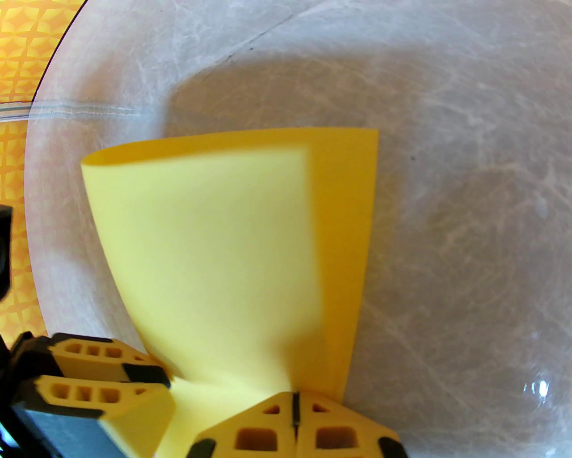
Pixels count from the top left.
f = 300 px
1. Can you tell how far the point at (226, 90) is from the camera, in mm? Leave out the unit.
87
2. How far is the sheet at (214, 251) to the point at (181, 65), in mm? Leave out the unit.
77
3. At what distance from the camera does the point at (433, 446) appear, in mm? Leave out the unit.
68
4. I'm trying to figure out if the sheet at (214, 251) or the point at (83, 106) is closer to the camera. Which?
sheet at (214, 251)
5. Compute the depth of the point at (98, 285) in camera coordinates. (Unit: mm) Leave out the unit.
170
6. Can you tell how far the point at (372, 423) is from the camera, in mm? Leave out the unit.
68
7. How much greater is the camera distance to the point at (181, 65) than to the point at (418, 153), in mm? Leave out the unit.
36
